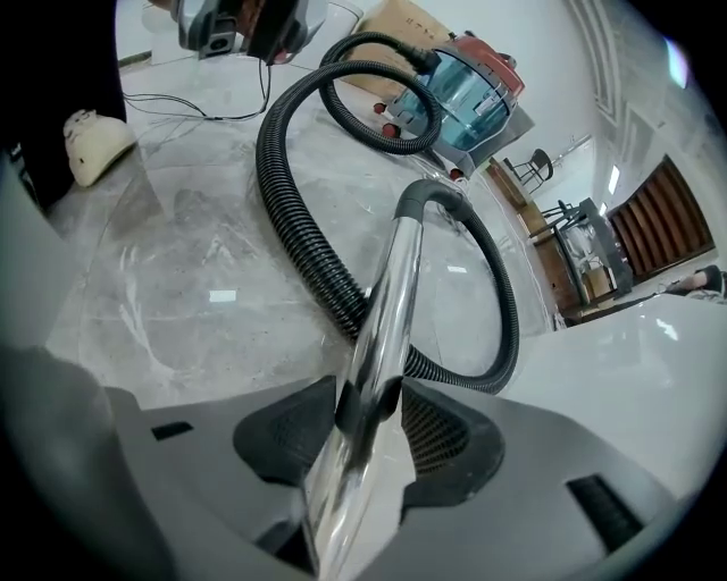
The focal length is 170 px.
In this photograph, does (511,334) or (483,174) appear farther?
(483,174)

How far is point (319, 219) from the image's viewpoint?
0.198m

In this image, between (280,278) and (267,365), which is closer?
(267,365)

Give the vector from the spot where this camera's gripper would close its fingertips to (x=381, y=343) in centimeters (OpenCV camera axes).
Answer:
(1.7, -1.9, 0.5)

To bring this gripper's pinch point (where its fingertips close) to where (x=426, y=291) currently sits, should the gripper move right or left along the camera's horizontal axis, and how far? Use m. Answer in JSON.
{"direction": "right", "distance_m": 0.095}

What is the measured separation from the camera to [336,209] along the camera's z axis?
0.708 feet

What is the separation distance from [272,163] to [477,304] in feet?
1.318

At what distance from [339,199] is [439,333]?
0.237 m

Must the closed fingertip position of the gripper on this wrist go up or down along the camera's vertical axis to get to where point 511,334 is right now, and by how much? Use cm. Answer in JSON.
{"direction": "down", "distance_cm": 3.8}

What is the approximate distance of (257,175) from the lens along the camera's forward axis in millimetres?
160

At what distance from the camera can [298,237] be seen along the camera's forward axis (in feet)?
0.487

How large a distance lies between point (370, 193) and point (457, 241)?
0.725 ft

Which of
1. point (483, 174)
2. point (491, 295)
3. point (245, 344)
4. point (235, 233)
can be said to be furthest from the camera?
point (483, 174)

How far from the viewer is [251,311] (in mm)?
132

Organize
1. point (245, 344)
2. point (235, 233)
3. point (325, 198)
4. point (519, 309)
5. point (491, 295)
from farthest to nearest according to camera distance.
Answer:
1. point (519, 309)
2. point (491, 295)
3. point (325, 198)
4. point (235, 233)
5. point (245, 344)

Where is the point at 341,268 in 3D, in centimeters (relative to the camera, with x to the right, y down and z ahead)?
(-2.3, -2.3, 15.7)

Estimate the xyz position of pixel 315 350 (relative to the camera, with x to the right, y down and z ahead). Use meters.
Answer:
(-0.046, 0.052, 0.147)

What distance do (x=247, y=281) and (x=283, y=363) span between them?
0.262 feet

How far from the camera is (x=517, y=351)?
11.18 inches

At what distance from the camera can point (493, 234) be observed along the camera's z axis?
560 millimetres

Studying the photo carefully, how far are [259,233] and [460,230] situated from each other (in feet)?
1.366

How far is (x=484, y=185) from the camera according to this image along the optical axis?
0.962 metres

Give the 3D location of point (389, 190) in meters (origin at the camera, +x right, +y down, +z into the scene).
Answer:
(0.043, -0.193, 0.293)

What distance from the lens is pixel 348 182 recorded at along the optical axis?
24.7cm

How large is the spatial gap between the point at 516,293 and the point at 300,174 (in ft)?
2.279

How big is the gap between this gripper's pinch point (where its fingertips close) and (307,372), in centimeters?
5.7

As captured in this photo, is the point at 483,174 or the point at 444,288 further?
the point at 483,174
